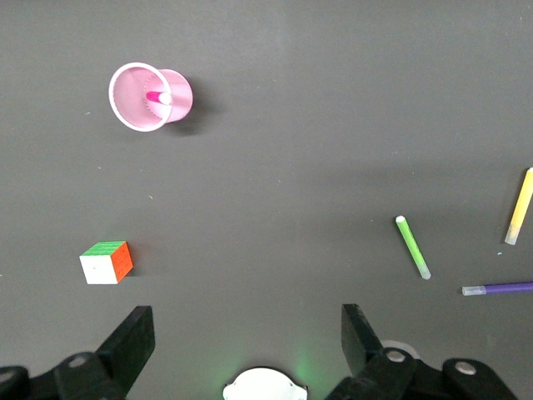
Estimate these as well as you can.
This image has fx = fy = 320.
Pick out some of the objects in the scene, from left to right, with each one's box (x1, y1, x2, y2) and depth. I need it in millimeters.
- rubik's cube: [80, 241, 133, 284], 579 mm
- pink pen cup: [109, 62, 193, 132], 517 mm
- pink marker: [146, 92, 172, 105], 497 mm
- green marker: [396, 216, 431, 280], 543 mm
- purple marker: [462, 282, 533, 296], 563 mm

